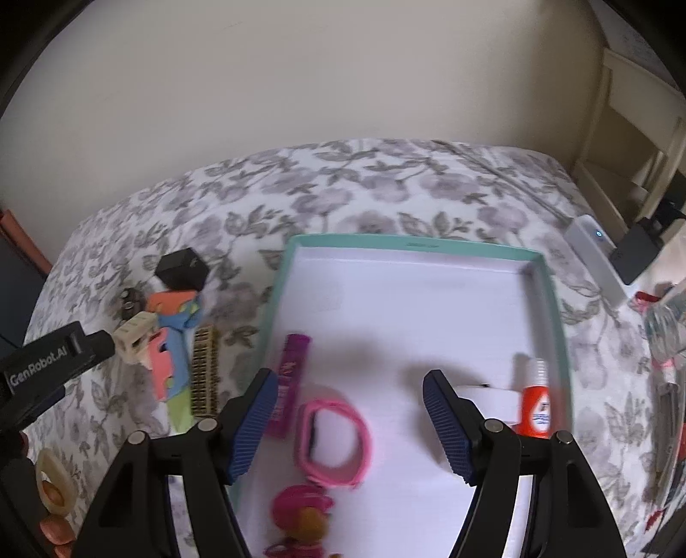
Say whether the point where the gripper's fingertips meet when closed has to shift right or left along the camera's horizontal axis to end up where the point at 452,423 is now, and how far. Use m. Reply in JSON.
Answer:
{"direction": "right", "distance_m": 0.034}

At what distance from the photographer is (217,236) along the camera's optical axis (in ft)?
0.95

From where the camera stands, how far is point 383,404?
17.6cm

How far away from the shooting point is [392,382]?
0.603 ft

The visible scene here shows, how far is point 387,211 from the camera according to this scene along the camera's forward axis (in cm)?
27.3

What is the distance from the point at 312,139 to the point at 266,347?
358mm

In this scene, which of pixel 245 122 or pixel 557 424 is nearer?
pixel 557 424

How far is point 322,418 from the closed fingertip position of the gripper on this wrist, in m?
0.07

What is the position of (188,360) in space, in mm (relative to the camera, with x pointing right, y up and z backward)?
(-151, -55, -211)

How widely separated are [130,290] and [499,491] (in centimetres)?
35.5

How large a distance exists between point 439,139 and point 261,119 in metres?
0.30

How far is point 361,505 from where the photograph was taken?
0.464 feet

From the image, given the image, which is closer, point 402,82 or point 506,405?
point 506,405

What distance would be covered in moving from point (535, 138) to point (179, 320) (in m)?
0.60

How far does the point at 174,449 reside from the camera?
6.1cm

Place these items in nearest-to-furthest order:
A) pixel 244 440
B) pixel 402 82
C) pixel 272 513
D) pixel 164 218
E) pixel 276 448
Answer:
pixel 244 440 < pixel 272 513 < pixel 276 448 < pixel 402 82 < pixel 164 218

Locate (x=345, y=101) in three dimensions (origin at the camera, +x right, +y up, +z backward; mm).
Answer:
(-4, 311, -322)

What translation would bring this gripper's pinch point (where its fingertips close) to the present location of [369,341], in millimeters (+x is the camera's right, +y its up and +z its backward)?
(16, 7, -72)

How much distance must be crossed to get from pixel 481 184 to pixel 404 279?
18.9cm

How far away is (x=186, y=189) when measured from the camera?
0.37 m

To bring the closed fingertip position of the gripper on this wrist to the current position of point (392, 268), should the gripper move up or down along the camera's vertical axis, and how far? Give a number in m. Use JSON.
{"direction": "up", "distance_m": 0.067}

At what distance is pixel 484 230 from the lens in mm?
247

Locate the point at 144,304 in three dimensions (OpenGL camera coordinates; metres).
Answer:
(-0.247, -0.003, -0.251)

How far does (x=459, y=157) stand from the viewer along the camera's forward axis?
32.0 cm

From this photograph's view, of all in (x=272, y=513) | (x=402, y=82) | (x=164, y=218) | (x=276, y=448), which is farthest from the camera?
(x=164, y=218)

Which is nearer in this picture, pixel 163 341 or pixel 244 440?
pixel 244 440

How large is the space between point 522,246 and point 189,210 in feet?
1.46
